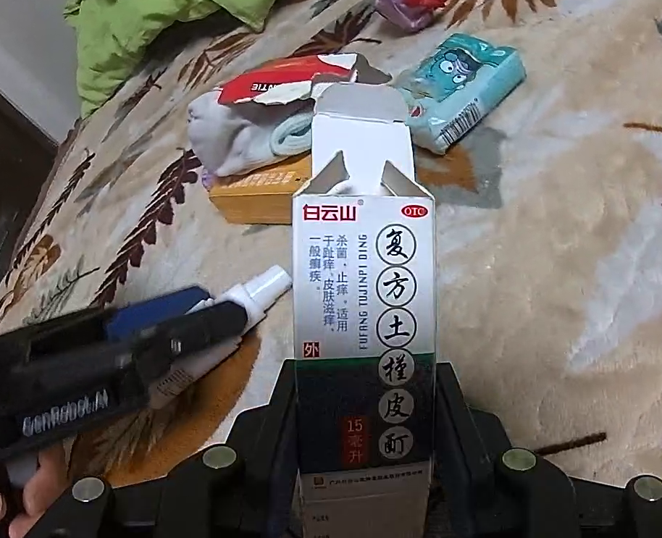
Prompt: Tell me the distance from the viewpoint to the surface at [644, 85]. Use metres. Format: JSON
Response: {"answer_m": 0.165}

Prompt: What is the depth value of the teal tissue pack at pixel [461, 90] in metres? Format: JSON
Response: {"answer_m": 0.208}

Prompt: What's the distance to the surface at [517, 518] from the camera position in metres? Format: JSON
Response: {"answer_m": 0.064}

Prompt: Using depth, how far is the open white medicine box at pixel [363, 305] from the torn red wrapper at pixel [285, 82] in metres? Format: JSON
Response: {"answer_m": 0.175}

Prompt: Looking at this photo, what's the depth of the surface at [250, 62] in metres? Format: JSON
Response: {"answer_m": 0.427}

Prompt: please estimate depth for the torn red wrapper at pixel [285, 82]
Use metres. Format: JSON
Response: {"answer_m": 0.232}

